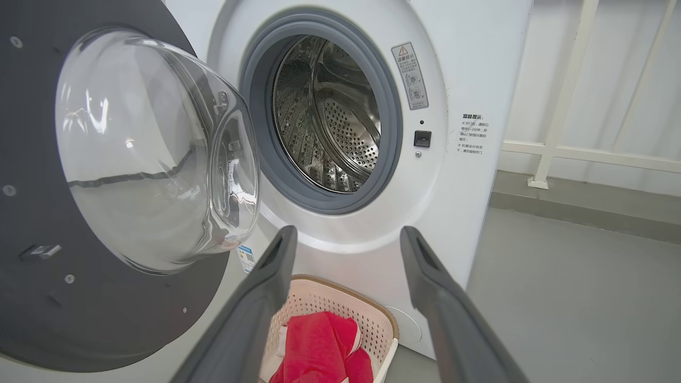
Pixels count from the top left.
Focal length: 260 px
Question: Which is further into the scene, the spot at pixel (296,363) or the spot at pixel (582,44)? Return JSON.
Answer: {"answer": "spot at pixel (582,44)"}

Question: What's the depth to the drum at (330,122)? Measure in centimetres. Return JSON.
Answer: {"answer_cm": 76.6}

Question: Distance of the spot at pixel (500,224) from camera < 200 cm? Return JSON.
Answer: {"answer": true}

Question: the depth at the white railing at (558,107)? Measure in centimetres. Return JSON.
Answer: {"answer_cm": 86.0}

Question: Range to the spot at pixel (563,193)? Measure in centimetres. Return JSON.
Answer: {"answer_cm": 97.8}

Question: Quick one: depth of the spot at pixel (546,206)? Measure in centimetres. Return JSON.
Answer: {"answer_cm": 95.8}

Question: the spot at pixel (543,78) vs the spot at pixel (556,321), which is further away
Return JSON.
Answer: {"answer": "spot at pixel (543,78)"}

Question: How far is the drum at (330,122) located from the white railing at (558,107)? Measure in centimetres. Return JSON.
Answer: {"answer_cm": 79.3}

